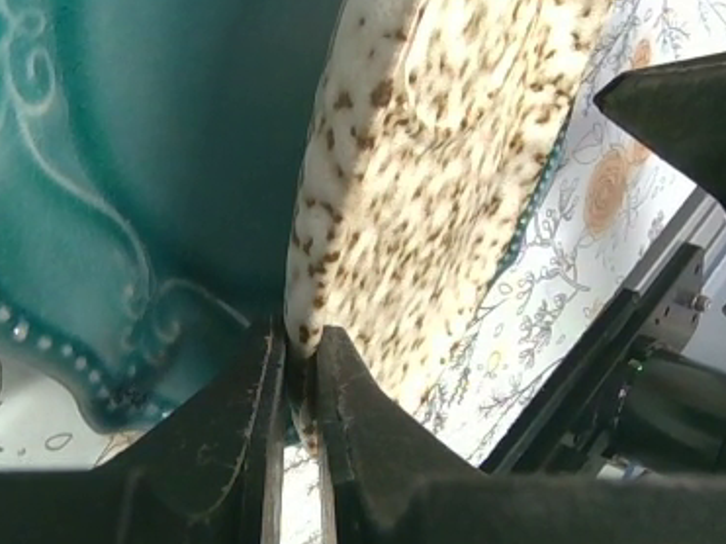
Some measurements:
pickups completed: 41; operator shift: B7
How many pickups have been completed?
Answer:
41 pickups
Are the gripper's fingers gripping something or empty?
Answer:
The fingers are gripping a pale piece of material.
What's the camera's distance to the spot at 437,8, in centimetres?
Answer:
12.9 cm
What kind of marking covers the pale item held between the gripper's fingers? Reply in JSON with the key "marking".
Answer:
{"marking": "brown spots"}
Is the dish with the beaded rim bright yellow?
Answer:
No, it isn't.
